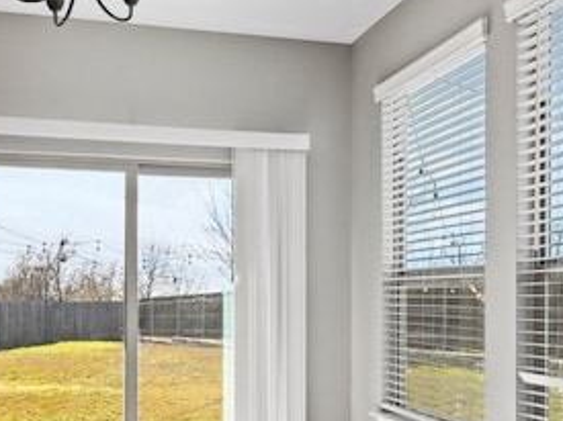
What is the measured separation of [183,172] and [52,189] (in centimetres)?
74

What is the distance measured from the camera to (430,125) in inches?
136

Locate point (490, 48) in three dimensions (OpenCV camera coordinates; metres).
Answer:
(0.85, -0.66, 3.02)

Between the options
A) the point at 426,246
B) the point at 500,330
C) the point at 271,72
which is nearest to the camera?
the point at 500,330

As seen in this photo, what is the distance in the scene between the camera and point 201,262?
152 inches

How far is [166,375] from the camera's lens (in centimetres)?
372

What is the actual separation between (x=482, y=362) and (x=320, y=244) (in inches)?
52.0

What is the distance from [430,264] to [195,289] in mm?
1305

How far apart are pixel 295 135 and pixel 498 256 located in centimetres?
149

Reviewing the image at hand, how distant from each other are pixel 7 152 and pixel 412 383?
2427 millimetres

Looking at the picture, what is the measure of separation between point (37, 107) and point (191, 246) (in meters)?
1.12

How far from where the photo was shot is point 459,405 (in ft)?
10.2

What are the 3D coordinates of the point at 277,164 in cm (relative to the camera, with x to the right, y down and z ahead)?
(-4, -25, 394)

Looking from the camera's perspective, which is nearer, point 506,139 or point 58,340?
point 506,139

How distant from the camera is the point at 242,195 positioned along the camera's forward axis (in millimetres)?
3857

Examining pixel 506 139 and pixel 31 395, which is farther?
pixel 31 395

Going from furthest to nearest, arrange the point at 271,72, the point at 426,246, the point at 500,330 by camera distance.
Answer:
the point at 271,72, the point at 426,246, the point at 500,330

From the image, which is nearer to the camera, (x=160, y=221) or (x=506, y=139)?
(x=506, y=139)

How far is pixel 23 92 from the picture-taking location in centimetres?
355

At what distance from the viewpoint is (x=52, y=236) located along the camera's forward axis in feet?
11.8

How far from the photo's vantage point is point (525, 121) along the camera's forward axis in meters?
2.77

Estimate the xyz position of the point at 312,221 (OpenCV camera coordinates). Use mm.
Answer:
(168, 76, 4035)

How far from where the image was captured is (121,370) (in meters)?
3.64
